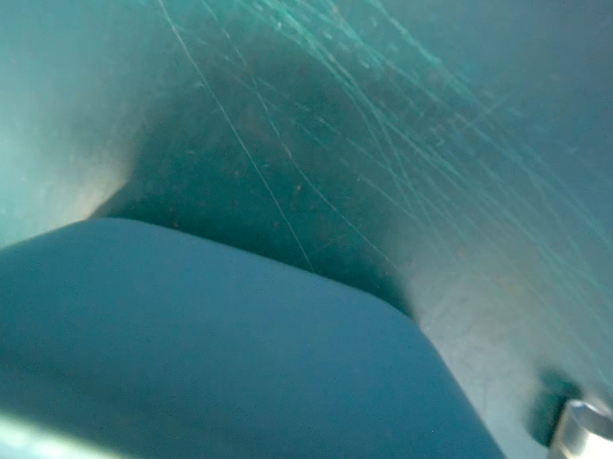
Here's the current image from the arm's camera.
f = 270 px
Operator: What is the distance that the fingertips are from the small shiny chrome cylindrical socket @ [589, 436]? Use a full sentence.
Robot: From the fingertips, the distance to the small shiny chrome cylindrical socket @ [589, 436] comes to 98 mm.
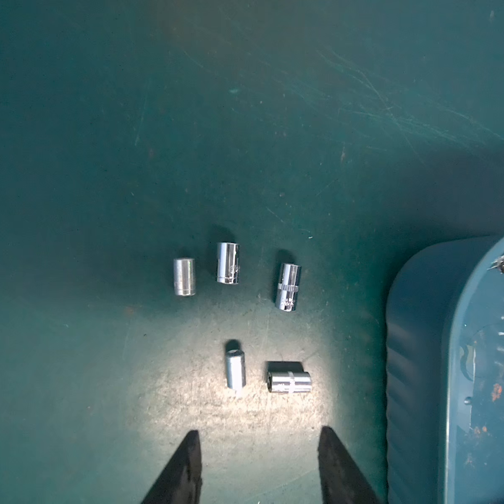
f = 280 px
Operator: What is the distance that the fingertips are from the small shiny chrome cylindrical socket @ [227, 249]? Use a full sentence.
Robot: From the fingertips, the distance to the small shiny chrome cylindrical socket @ [227, 249] comes to 80 mm.
